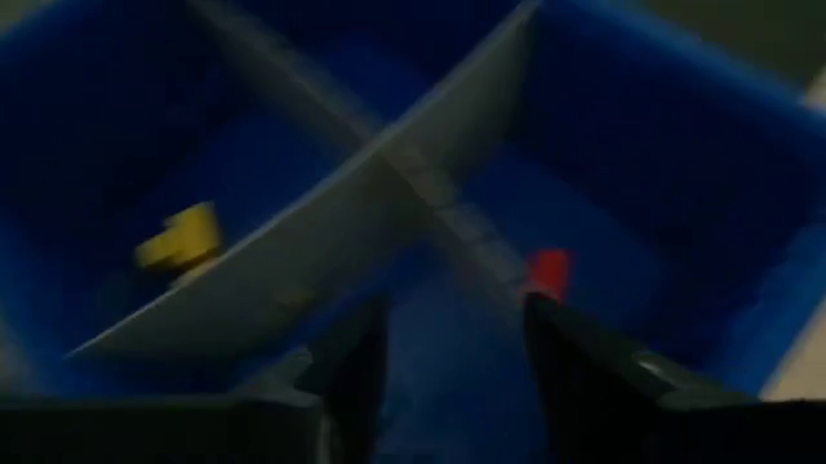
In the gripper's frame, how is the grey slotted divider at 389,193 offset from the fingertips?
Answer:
3.3 cm left, 3.4 cm down, 23.6 cm forward
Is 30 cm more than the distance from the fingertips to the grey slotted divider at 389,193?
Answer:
Yes
